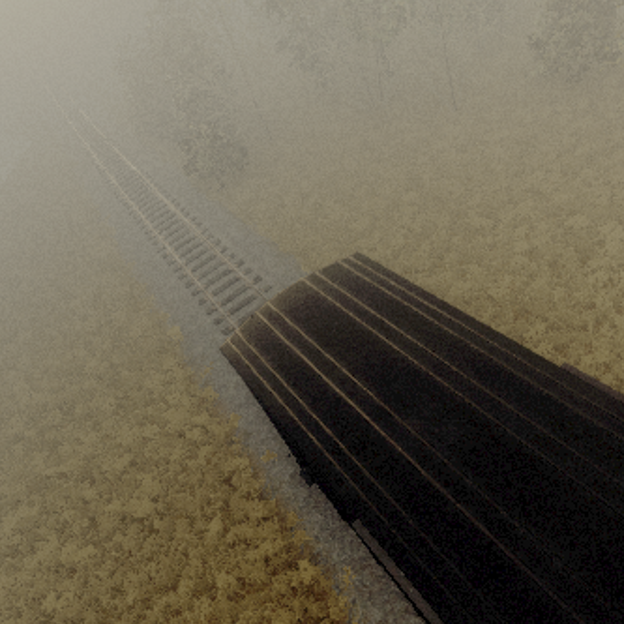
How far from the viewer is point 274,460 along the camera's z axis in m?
16.1

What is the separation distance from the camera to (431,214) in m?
22.7

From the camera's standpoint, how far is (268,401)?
10.1 metres

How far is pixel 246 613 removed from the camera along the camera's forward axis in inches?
503

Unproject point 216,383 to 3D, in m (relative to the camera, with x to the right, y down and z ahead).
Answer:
(-3.19, 2.47, 19.99)

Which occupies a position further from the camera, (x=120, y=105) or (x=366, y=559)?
(x=120, y=105)

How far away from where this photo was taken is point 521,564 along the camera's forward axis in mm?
5926

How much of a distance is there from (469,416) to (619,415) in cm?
179

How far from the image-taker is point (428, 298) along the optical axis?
10.5 metres

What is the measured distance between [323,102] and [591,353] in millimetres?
26093

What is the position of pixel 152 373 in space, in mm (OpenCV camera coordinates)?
(-5945, 2420, 22466)

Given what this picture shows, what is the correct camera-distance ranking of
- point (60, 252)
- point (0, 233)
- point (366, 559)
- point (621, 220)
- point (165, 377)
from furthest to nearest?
1. point (0, 233)
2. point (60, 252)
3. point (165, 377)
4. point (621, 220)
5. point (366, 559)

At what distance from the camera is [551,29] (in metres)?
27.4

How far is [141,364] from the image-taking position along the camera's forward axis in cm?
2344

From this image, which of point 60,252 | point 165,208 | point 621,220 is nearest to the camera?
point 621,220

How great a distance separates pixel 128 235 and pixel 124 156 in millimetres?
13584

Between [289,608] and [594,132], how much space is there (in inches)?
764

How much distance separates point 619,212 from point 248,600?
15.6 m

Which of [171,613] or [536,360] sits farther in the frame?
[171,613]

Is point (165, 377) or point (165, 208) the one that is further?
point (165, 208)

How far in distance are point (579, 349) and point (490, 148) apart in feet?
38.4

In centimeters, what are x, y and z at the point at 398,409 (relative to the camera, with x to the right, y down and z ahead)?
(123, 142, 842)
